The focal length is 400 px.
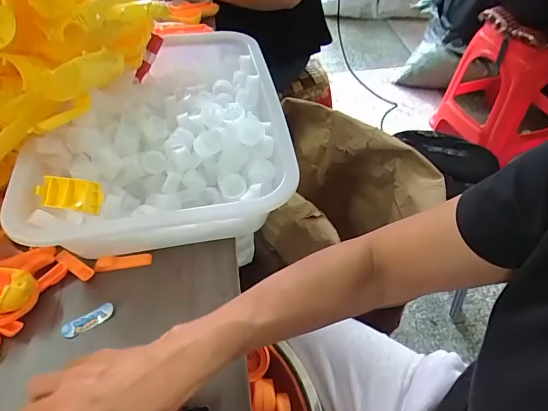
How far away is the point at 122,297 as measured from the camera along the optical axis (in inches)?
16.79

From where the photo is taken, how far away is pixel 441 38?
1.717m

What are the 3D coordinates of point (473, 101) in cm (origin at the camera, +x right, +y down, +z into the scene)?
(87.8, -45.6, 175.4)

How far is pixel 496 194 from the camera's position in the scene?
0.275 meters

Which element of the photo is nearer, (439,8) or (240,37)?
(240,37)

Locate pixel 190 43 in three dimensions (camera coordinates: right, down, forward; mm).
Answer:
(-129, -250, 618)

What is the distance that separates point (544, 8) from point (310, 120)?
0.972m

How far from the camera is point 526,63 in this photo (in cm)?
125.9

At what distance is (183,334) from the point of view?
0.306 m

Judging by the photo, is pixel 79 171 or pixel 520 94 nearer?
pixel 79 171

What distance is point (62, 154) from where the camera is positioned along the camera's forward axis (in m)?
0.455

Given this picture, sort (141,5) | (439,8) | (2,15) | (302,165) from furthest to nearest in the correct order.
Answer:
(439,8) → (302,165) → (141,5) → (2,15)

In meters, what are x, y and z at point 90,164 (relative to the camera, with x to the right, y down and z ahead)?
(-0.212, -0.048, 0.464)

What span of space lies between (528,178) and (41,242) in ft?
1.330

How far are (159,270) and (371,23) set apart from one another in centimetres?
221.3

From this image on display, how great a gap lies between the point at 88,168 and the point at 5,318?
0.174 metres

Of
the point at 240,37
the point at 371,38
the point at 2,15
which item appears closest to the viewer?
the point at 2,15

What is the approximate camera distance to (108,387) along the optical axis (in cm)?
28.6

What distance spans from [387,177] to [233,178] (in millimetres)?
415

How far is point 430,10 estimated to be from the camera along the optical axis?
5.970 feet

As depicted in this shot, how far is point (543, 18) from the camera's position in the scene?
123.4 centimetres

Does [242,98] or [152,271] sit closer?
[152,271]

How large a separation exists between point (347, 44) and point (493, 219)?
6.326 feet
